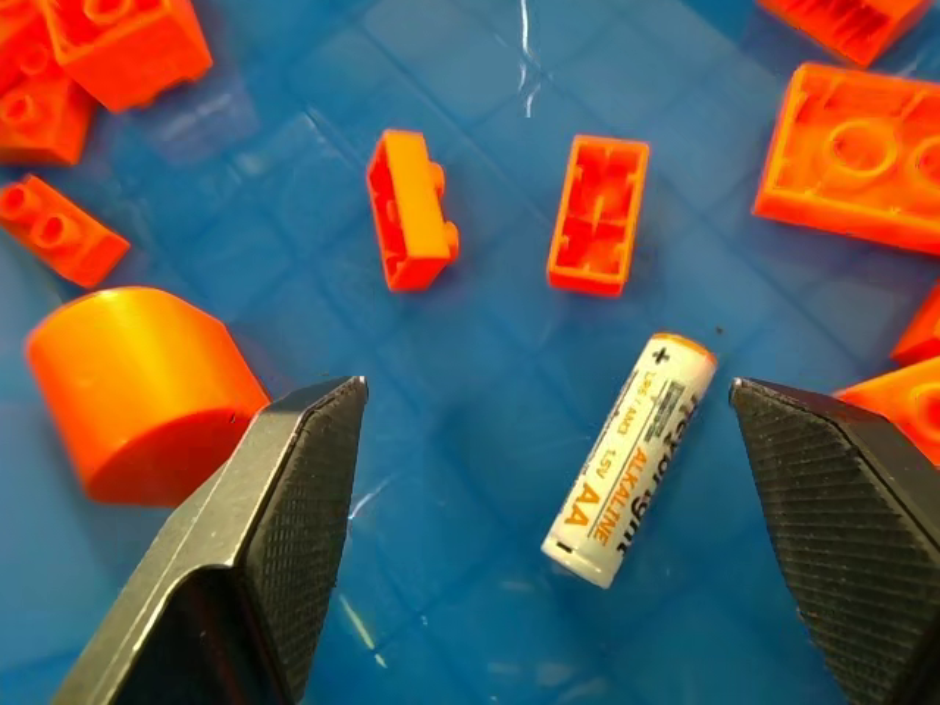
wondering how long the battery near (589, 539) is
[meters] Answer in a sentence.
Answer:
That's around 0.05 metres.
